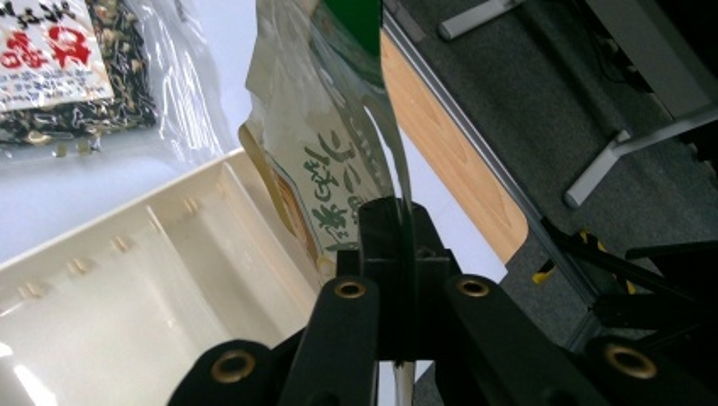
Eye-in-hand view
Tell me the distance from the viewpoint to the spot at pixel (583, 38). (Unit: metres) about 1.647 m
Tell me the distance from the viewpoint to the spot at pixel (271, 207). (Unit: metres) about 0.275 m
Tell me the distance from the viewpoint to the spot at pixel (569, 170). (Unit: metres) about 1.405 m
Tell me the distance from the viewpoint to the tray at (127, 254). (Unit: metres) about 0.246 m
Tell me the distance from the viewpoint to the spot at pixel (298, 298). (Unit: metres) about 0.278 m
Tell me the distance from the viewpoint to the spot at pixel (471, 153). (Unit: metres) about 0.408 m
